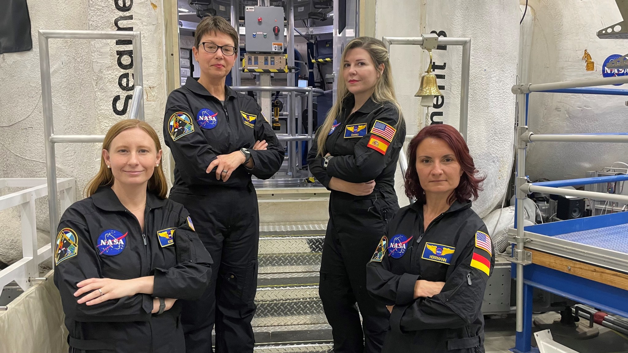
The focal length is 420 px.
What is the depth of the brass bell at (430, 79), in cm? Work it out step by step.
Edge pixels: (430, 50), (416, 96)
Actual size ≈ 24.1 cm
Size in the image = √((430 - 416)² + (96 - 50)²) = 48 px
Distance from the camera = focal length × actual size / size in the image = 420 × 24.1 / 48 = 210.9 cm
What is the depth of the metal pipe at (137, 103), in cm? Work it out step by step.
Edge pixels: (139, 85), (136, 119)
Actual size ≈ 14.7 cm
Size in the image = √((139 - 136)² + (119 - 85)²) = 34 px
Distance from the camera = focal length × actual size / size in the image = 420 × 14.7 / 34 = 181.6 cm
